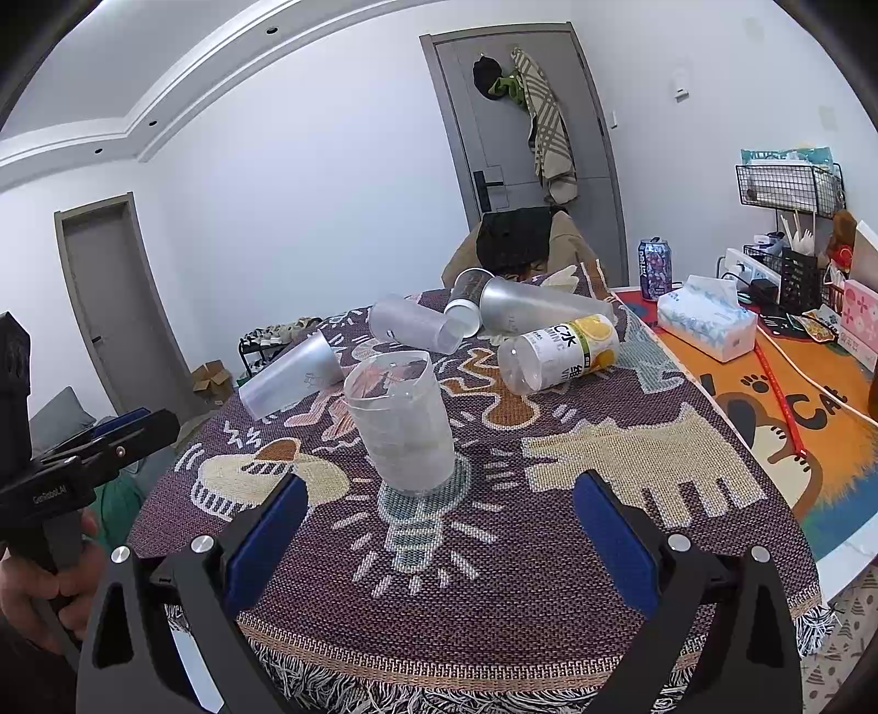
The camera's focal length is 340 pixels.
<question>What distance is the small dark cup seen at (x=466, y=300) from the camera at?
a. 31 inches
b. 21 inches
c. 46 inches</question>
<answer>b. 21 inches</answer>
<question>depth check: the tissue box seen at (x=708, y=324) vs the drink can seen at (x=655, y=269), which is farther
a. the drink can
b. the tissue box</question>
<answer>a. the drink can</answer>
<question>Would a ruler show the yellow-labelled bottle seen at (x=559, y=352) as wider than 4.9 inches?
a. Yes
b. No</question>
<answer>b. No</answer>
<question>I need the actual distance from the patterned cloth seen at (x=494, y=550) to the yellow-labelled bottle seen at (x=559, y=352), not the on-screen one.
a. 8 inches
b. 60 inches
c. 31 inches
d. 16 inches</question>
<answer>a. 8 inches</answer>
